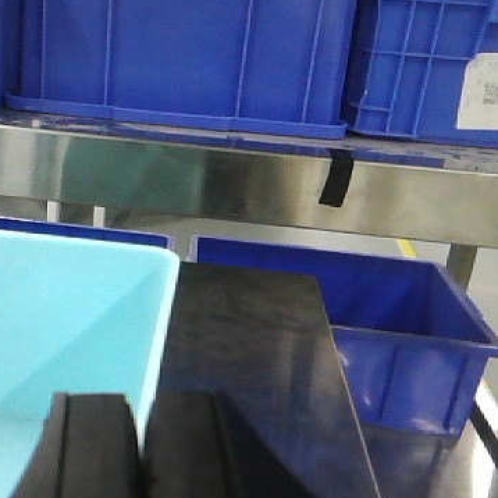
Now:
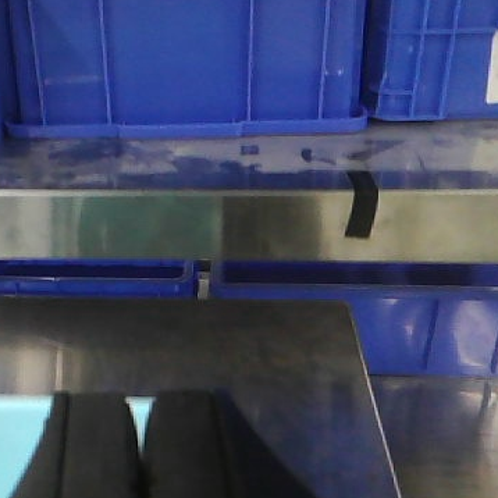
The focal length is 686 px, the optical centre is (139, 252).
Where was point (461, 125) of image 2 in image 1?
[432, 146]
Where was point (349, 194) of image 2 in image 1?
[327, 160]
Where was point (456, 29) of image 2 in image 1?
[433, 55]
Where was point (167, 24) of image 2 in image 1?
[170, 17]
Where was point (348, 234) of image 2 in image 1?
[322, 201]
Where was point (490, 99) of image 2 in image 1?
[460, 125]
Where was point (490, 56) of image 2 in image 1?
[462, 84]
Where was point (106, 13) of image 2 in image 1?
[115, 0]
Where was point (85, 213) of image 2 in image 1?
[74, 154]
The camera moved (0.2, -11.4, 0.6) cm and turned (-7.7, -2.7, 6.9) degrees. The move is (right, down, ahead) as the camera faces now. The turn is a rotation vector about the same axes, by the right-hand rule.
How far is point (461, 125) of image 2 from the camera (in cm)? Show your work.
In image 1: (432, 146)
Lens distortion: small
Corrected for the turn = (432, 146) rotated by (7.7, 2.7, -6.9) degrees = (460, 7)
Parallax in y = 7 − 125 = -118 px
Pixels from centre = 7 − 252 = -245 px
Depth = (focal length × move down − pixels from centre × move ahead) ÷ parallax = (686 × (-11.4) − (-245) × 0.6) ÷ (-118) = (-7820.4 − (-147)) ÷ (-118) = -7673.4 ÷ (-118) = 65.0 cm
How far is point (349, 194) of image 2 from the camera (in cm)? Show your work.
In image 1: (327, 160)
Lens distortion: small
Corrected for the turn = (327, 160) rotated by (7.7, 2.7, -6.9) degrees = (350, 37)
Parallax in y = 37 − 194 = -157 px
Pixels from centre = 37 − 252 = -215 px
Depth = (focal length × move down − pixels from centre × move ahead) ÷ parallax = (686 × (-11.4) − (-215) × 0.6) ÷ (-157) = (-7820.4 − (-129)) ÷ (-157) = -7691.4 ÷ (-157) = 49.0 cm
